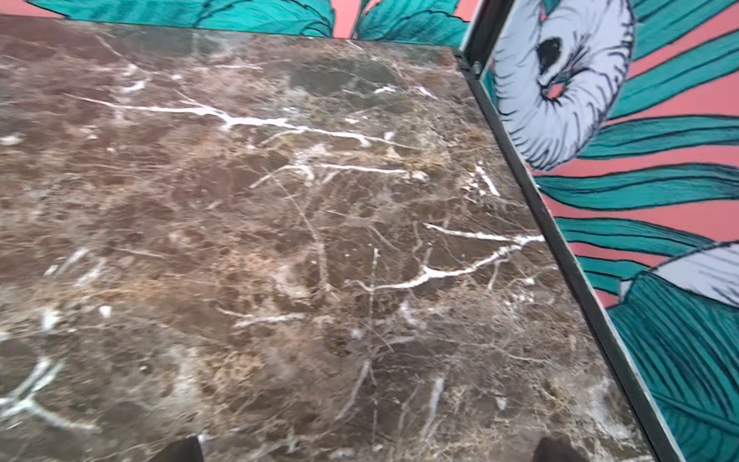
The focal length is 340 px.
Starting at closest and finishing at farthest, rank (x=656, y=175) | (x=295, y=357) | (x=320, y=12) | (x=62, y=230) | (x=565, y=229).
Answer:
1. (x=295, y=357)
2. (x=62, y=230)
3. (x=656, y=175)
4. (x=565, y=229)
5. (x=320, y=12)

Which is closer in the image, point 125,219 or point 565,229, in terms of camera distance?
point 125,219

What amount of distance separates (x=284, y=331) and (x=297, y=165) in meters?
0.150

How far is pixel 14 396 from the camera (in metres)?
0.186

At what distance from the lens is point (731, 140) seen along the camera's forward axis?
0.256 meters

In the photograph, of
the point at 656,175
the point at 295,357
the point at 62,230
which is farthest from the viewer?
the point at 656,175

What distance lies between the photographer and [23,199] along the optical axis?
256 mm

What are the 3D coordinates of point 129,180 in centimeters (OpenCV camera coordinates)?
(-19.6, -3.7, 28.1)

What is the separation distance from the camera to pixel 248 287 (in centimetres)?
24.8

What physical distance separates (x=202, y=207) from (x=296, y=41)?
0.823 feet

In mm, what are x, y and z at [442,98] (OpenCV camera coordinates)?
(86, -145, 423)

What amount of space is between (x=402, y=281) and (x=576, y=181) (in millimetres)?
244

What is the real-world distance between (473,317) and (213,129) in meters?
0.281

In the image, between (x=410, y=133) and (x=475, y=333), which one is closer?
(x=475, y=333)

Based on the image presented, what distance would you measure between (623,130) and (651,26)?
0.078 metres

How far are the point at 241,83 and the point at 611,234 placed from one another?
0.402 metres

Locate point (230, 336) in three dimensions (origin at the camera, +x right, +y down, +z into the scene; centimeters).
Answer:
(-9.4, 6.8, 22.6)

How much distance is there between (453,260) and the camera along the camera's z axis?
0.294 metres

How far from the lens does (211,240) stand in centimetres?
26.4

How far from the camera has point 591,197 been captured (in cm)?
36.6

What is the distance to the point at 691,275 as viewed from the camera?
0.906ft

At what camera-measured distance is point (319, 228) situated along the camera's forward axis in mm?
288

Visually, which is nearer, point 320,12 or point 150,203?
point 150,203
